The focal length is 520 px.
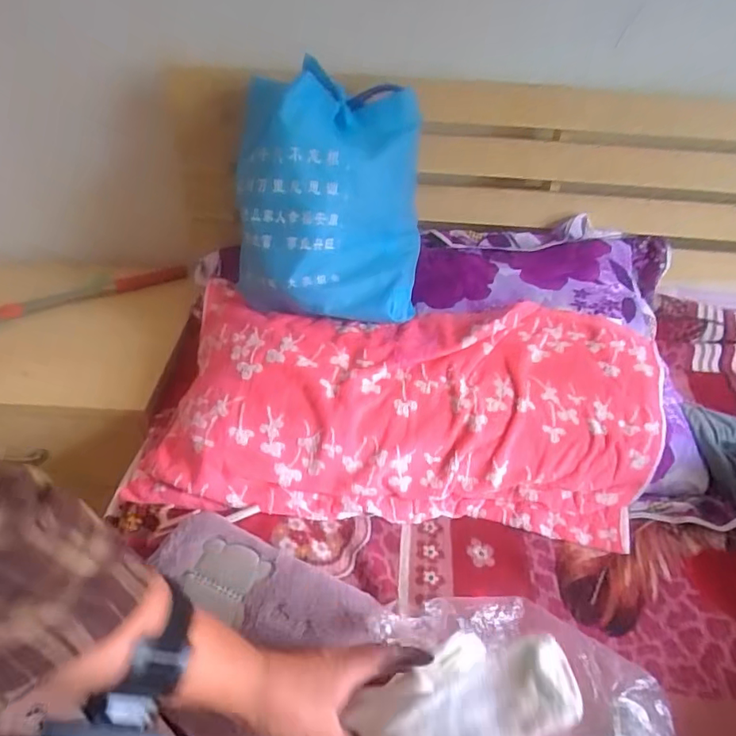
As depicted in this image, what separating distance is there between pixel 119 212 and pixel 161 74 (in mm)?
511

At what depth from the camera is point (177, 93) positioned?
2.933ft

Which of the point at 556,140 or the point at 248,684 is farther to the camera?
the point at 556,140

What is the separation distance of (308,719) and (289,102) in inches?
28.56

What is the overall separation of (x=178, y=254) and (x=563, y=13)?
98.9cm

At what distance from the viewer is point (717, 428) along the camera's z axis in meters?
0.753

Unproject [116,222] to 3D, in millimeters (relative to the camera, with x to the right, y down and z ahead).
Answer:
(-641, -371, 1333)

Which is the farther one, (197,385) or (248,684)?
(197,385)

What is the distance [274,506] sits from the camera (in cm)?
67.6

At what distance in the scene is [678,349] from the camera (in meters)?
0.930

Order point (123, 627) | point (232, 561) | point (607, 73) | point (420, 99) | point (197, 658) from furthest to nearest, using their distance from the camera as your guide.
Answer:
point (607, 73)
point (420, 99)
point (232, 561)
point (197, 658)
point (123, 627)

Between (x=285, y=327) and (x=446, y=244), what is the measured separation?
363mm

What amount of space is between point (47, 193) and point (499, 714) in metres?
1.486

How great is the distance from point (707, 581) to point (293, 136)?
77.0 cm

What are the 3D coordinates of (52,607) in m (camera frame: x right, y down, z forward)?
(-0.158, 0.120, 0.262)

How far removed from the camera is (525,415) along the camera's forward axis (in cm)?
69.5

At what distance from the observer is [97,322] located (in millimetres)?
951

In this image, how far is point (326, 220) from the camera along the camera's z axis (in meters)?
0.731

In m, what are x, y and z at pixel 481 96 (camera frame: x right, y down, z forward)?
(0.179, -0.428, 0.825)

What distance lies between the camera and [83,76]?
37.71 inches

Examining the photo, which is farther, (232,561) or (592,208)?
(592,208)

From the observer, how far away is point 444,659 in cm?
47.2

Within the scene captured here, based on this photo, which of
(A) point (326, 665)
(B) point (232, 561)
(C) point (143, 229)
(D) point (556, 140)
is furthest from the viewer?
(C) point (143, 229)
